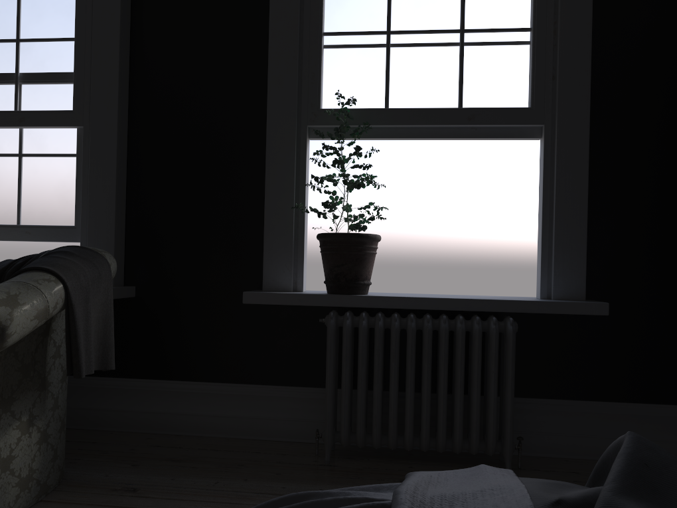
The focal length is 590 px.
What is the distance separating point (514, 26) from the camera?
3.41 meters

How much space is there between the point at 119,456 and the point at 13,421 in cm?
94

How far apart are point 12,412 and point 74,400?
1446 mm

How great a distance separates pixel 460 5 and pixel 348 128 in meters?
0.98

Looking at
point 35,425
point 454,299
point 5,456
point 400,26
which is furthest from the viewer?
point 400,26

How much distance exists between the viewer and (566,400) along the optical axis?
3.40 m

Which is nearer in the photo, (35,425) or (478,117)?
(35,425)

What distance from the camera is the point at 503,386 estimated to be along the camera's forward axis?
318 centimetres

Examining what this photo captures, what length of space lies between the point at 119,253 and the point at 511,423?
2.51 meters

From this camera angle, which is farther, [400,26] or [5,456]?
[400,26]

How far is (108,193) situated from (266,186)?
0.99m

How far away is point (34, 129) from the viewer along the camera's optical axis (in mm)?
3798

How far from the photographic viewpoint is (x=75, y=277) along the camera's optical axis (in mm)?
2421

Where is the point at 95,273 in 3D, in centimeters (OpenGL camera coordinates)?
(-107, -8, -258)

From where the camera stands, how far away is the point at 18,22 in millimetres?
3760

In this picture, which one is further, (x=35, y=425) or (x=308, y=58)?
(x=308, y=58)

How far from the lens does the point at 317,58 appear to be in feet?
11.5

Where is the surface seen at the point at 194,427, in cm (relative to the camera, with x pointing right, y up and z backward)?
(-89, -107, -361)

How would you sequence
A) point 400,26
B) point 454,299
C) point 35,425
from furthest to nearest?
point 400,26 → point 454,299 → point 35,425

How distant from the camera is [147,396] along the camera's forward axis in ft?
12.1

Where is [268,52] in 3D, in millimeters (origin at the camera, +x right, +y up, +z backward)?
(-416, 1194, -3520)

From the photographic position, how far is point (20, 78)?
376 cm

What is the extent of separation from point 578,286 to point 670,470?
2.64m
